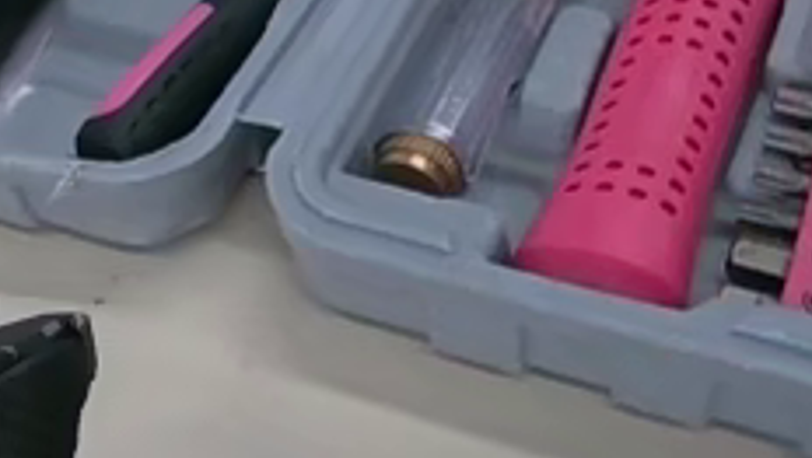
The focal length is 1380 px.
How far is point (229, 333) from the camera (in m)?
0.200
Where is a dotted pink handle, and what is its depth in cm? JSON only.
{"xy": [624, 222], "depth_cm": 18.3}
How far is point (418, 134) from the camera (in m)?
0.197
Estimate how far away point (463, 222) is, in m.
0.184
